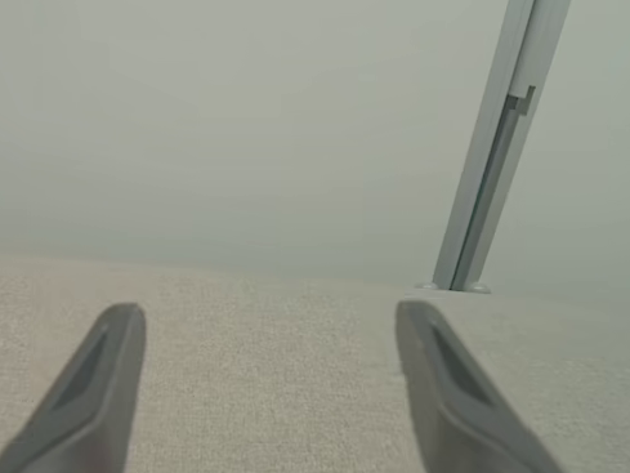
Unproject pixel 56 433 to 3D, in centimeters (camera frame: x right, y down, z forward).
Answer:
(-3.1, 2.3, 7.2)

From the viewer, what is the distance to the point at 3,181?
67.2cm

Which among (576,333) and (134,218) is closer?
(576,333)

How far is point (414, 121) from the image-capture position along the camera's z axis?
2.408 ft

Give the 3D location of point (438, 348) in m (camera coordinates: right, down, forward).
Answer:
(0.018, 0.016, 0.092)

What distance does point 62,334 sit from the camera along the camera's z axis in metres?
0.351

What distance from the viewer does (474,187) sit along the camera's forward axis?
78.3cm

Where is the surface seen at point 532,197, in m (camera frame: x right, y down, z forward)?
(0.270, -0.048, 0.807)

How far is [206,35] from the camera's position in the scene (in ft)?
2.150

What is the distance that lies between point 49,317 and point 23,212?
0.369 meters

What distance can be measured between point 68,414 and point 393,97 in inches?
26.58

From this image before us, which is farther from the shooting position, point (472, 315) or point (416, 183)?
point (416, 183)

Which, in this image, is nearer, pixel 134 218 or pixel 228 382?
pixel 228 382

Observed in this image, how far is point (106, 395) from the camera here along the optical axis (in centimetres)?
7.9

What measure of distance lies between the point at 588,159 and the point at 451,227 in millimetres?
184

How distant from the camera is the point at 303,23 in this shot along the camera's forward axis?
669mm

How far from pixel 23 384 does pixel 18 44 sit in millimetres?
446

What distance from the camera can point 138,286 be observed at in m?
0.428

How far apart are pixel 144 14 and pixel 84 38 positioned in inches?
2.58

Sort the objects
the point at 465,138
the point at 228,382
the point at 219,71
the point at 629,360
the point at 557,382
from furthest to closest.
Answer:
the point at 465,138 > the point at 219,71 > the point at 629,360 > the point at 557,382 > the point at 228,382

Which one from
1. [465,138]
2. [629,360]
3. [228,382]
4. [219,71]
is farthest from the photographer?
[465,138]

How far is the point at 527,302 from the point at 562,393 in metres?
0.142

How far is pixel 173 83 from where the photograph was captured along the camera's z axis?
66.6 cm
